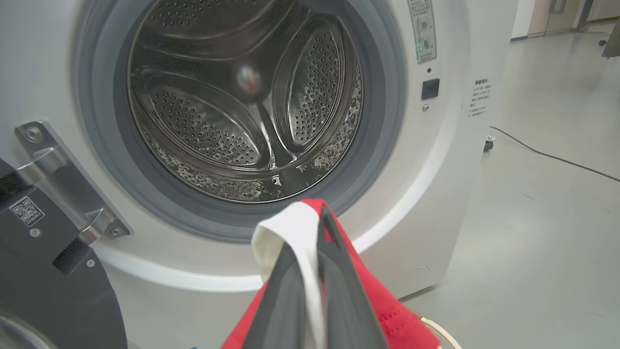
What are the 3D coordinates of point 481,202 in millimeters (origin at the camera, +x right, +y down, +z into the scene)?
(526, 101, 705)

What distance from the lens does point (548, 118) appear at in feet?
3.48

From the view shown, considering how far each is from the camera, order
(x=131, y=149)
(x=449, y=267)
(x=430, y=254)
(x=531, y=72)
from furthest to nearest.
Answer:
(x=531, y=72), (x=449, y=267), (x=430, y=254), (x=131, y=149)

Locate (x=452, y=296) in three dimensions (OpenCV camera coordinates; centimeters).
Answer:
(31.0, 27.3, 49.5)

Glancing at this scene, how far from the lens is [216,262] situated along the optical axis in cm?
31.2

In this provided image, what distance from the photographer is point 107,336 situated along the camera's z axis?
0.677 feet

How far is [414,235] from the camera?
37.1cm

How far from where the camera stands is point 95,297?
20.3 centimetres

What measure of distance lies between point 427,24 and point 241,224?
12.06 inches

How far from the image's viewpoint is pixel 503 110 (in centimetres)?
118.1

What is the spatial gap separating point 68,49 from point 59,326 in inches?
8.24

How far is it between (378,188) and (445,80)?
0.502ft

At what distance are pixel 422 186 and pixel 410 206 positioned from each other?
33 millimetres

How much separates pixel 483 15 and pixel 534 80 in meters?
1.84

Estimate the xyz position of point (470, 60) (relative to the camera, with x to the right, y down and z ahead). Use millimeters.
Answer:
(171, -115, 243)

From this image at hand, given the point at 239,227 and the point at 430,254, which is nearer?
the point at 239,227

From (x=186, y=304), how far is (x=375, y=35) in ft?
1.26

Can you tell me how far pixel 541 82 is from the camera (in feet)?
4.67

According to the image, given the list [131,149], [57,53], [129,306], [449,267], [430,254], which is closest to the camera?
[57,53]

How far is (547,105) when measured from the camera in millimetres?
1154

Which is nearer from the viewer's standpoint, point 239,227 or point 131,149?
point 131,149

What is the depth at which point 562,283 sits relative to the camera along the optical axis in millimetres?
475

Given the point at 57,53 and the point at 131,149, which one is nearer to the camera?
the point at 57,53
